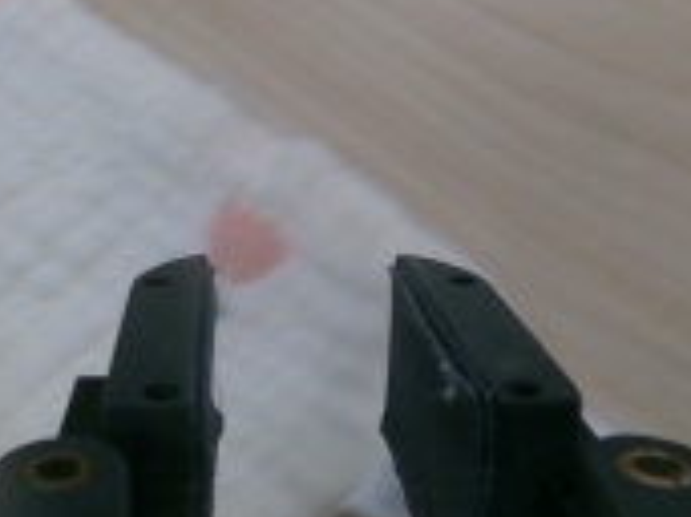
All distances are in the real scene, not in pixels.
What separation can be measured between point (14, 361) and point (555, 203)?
10.3cm

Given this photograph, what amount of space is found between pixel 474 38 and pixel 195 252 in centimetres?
7.5

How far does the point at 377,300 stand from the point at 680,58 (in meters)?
0.082

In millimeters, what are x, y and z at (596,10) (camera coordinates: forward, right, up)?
(193, 51, 52)

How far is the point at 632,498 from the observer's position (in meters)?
0.069

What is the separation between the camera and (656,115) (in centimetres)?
18.0

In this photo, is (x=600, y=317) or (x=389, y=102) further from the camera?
(x=389, y=102)

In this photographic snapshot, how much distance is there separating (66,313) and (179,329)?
79 mm

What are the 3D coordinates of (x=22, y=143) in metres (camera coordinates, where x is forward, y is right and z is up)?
(0.175, -0.067, 0.024)

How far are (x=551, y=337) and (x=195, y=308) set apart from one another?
83 mm

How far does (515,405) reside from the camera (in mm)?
76

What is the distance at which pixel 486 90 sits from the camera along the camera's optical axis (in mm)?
182

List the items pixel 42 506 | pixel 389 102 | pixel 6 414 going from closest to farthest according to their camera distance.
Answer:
1. pixel 42 506
2. pixel 6 414
3. pixel 389 102

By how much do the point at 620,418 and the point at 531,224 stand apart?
0.126 feet

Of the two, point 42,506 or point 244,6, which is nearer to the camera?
point 42,506

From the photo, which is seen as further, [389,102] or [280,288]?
[389,102]

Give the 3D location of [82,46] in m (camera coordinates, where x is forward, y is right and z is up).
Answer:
(0.188, -0.058, 0.047)

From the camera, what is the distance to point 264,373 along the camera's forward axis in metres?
0.151

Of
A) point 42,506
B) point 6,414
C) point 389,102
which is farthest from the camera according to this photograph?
point 389,102

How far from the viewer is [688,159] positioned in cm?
17.4

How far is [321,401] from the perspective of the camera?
148 mm

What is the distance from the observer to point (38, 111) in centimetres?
17.9

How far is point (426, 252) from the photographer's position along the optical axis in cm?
16.3
